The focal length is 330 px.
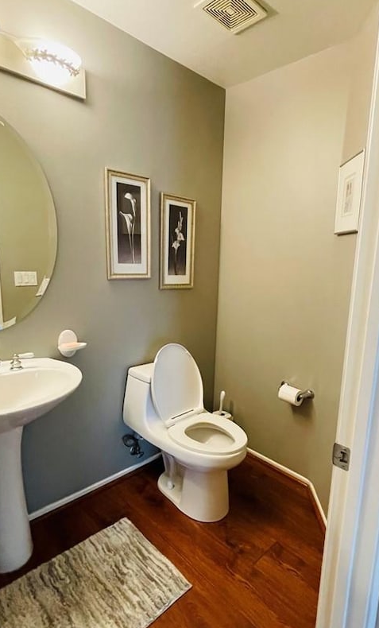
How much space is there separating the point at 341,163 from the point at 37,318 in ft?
5.48

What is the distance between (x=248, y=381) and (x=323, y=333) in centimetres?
69

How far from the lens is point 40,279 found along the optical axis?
155 centimetres

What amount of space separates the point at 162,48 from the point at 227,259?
4.04 feet

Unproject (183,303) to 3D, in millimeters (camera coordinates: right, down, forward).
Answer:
(-38, -65, 2209)

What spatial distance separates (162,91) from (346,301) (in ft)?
4.96

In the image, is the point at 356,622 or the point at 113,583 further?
the point at 113,583

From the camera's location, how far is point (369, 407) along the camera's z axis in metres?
0.65

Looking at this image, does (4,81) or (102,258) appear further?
(102,258)

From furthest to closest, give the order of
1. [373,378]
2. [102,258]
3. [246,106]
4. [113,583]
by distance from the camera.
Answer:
[246,106]
[102,258]
[113,583]
[373,378]

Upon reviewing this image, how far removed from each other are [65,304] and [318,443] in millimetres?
1551

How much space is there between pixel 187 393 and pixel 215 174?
4.78ft

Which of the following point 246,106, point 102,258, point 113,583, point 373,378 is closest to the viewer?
point 373,378

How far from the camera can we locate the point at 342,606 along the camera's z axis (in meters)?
0.73

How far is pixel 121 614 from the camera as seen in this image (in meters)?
1.22

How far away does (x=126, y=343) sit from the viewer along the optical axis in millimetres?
1926

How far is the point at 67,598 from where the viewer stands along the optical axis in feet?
4.15

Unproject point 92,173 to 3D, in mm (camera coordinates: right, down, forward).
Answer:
(-481, -690, 1670)

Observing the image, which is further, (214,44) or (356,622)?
(214,44)

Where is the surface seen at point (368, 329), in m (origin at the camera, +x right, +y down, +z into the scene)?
(0.35, 0.03, 0.64)

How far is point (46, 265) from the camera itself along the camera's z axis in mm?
1555

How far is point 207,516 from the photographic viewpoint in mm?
1672

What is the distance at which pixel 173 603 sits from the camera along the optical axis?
49.9 inches
